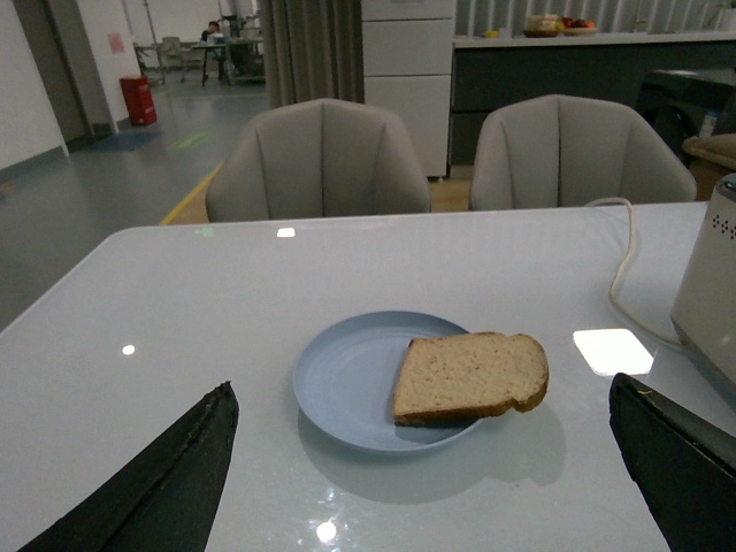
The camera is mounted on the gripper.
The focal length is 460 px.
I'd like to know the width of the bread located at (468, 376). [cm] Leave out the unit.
13.6

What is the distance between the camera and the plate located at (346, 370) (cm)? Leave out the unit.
48.0

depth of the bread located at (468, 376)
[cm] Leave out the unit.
41.8

